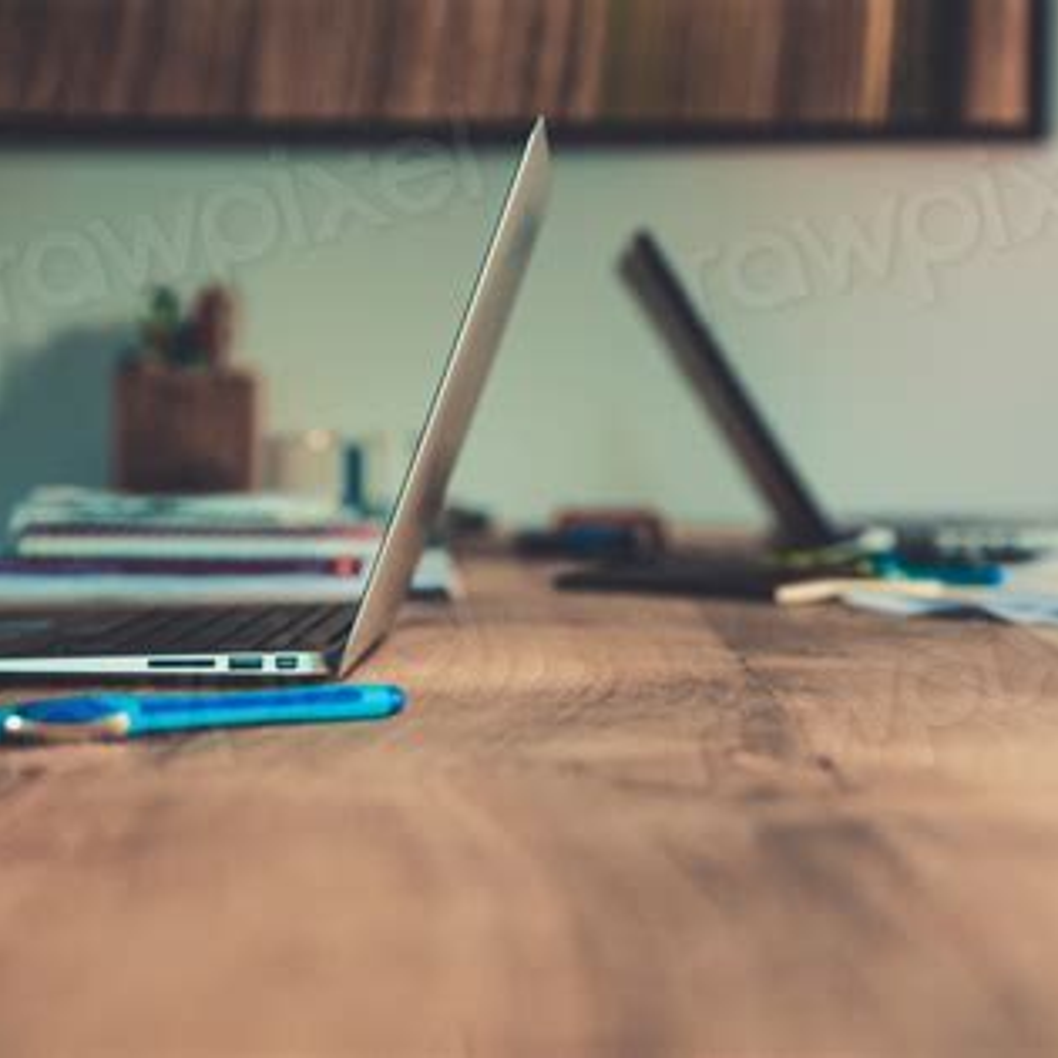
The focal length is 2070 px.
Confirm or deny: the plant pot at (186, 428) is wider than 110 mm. no
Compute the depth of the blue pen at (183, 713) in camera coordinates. about 65.0 cm
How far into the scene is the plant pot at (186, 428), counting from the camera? about 127.4 cm
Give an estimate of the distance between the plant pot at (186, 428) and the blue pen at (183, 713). about 65.3 cm
